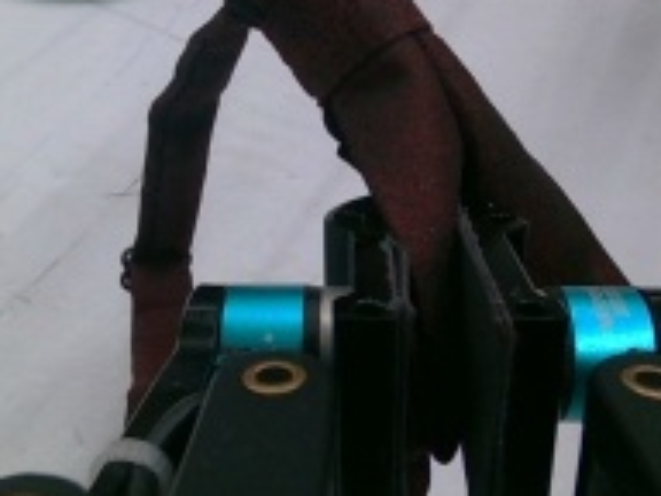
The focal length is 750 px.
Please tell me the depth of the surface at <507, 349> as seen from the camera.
7.7 centimetres or so.

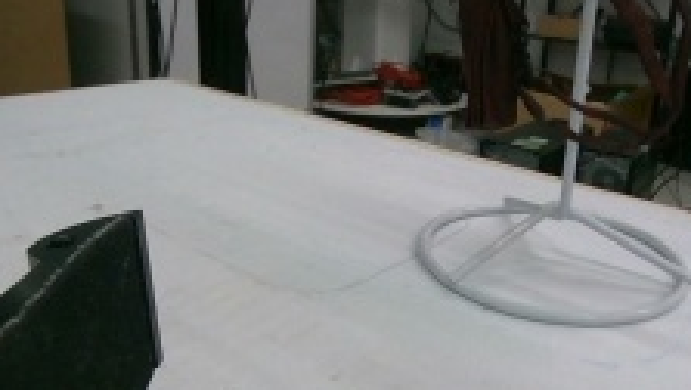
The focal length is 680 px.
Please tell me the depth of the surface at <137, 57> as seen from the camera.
237.7 centimetres or so.

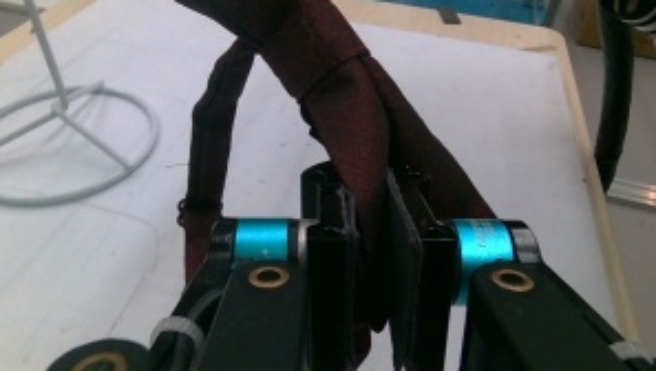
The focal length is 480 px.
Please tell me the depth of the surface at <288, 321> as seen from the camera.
6.1 centimetres or so.

